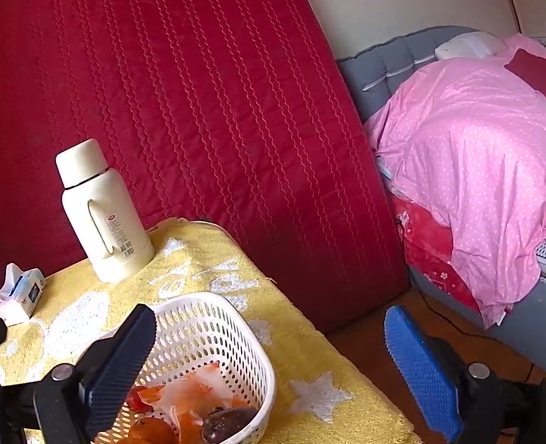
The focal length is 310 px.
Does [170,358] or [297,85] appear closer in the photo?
[170,358]

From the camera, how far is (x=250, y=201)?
1058mm

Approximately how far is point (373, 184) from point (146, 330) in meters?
1.17

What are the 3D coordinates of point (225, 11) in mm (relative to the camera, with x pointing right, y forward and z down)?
(-178, 983, -809)

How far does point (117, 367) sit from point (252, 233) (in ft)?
3.24

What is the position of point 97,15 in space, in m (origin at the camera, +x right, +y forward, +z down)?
(-0.657, 0.837, -0.783)

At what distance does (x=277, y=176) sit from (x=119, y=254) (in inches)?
27.13

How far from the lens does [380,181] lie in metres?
1.18

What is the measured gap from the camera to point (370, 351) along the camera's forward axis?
1.03 m

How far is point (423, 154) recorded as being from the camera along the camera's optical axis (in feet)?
3.32

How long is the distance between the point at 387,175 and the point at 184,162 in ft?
2.70

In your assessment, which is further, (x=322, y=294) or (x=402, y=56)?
(x=402, y=56)

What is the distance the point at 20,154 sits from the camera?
2.672ft

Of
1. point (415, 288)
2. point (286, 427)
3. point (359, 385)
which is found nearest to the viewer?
point (286, 427)

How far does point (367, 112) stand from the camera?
52.96 inches

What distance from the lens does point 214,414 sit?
171 mm

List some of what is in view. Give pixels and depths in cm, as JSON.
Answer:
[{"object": "white slotted basket", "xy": [216, 327], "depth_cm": 27.6}, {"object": "dark fruit", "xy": [228, 423], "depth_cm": 16.7}]

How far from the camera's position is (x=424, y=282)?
1144 millimetres
